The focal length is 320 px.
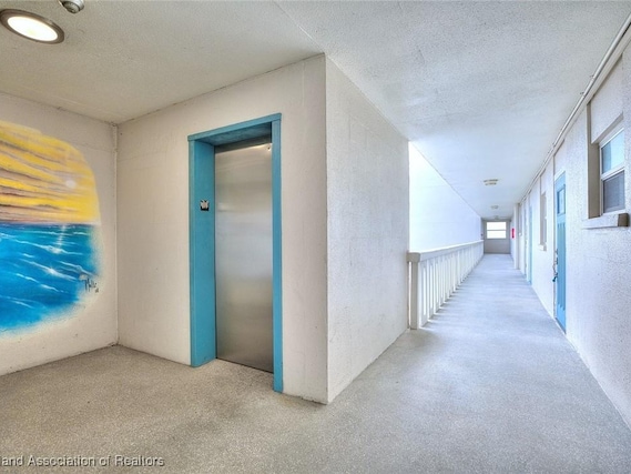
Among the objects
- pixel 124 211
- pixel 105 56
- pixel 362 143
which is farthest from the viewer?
pixel 124 211

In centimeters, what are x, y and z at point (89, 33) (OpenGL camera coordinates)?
(-144, 130, -205)

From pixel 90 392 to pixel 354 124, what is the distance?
3050 mm

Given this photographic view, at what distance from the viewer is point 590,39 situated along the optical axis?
2091 mm

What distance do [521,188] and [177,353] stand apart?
29.0 feet

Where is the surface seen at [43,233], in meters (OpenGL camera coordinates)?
(-2.64, 0.03, -3.13)

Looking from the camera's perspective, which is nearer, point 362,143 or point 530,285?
point 362,143

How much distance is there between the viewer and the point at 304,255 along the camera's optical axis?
2399 mm

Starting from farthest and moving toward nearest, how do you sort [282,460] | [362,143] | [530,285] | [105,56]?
1. [530,285]
2. [362,143]
3. [105,56]
4. [282,460]

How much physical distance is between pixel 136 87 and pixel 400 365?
3.43 m

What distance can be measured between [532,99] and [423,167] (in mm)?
3639

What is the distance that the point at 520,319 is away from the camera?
4.60 meters

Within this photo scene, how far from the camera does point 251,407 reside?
2.27 m

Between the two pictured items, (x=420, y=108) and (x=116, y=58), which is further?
(x=420, y=108)

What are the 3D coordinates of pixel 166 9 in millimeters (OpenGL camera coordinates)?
(-847, 1297, -1828)

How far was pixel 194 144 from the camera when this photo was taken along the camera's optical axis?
3.02 metres

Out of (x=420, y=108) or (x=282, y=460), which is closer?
(x=282, y=460)

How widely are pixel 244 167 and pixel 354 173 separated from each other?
3.60 feet

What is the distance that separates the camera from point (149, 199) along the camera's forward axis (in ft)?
11.0

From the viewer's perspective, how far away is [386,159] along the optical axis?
11.6 ft

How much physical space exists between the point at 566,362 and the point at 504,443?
1.73 m

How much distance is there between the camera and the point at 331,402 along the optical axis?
2326 millimetres

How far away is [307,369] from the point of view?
7.85 feet
